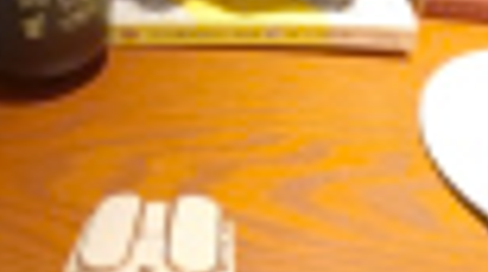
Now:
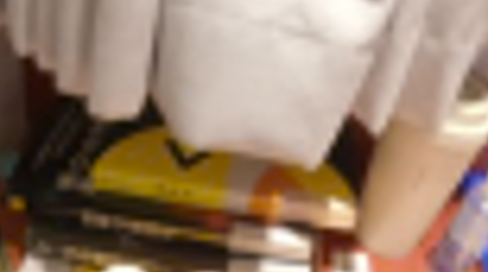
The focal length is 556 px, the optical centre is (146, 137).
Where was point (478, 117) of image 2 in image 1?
out of view
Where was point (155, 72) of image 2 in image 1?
out of view
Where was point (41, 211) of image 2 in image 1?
out of view
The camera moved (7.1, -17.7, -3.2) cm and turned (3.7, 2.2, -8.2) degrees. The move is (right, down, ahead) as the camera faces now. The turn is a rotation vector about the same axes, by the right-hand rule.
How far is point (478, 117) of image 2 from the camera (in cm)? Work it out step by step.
In image 1: out of view, so can't triangulate
Depth by eye: about 35.2 cm
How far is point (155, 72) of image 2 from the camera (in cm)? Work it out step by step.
In image 1: out of view, so can't triangulate
Depth by eye: about 29.1 cm
